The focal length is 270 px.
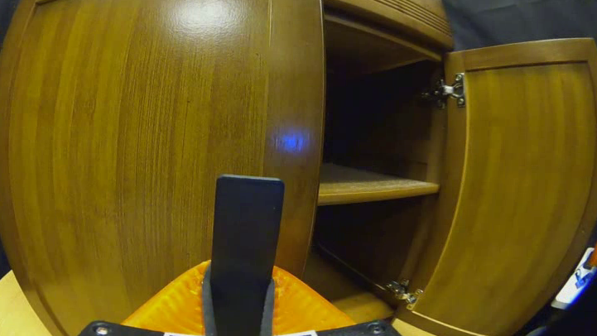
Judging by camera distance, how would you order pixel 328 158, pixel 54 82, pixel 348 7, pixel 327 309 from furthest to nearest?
pixel 328 158 → pixel 348 7 → pixel 54 82 → pixel 327 309

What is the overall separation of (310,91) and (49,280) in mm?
288

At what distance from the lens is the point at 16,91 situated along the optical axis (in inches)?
4.42

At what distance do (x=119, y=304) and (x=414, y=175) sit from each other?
0.437 m

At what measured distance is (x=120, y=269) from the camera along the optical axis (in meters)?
0.151

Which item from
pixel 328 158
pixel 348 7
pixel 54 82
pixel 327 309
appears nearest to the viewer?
pixel 327 309

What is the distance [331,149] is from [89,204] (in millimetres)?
566

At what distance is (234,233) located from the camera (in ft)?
0.369

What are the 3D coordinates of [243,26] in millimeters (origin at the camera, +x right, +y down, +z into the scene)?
(-30, -99, 138)

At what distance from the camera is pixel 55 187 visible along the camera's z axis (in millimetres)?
133

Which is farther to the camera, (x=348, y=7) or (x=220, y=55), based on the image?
(x=348, y=7)

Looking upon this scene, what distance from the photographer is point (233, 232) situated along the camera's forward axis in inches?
4.43

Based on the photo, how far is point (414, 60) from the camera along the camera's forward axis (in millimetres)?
362

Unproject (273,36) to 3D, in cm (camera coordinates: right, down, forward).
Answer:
(-1.2, -8.9, 14.0)

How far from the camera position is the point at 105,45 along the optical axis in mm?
125

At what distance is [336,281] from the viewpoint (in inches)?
21.88

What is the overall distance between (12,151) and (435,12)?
554 mm

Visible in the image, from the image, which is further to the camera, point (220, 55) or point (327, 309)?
point (220, 55)

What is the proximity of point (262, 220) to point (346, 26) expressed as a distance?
269 millimetres

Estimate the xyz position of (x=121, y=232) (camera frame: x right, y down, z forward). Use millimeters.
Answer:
(-117, 55, 147)

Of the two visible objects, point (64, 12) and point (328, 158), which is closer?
point (64, 12)

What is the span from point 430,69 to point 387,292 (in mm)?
447

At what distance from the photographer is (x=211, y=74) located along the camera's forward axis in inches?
5.55
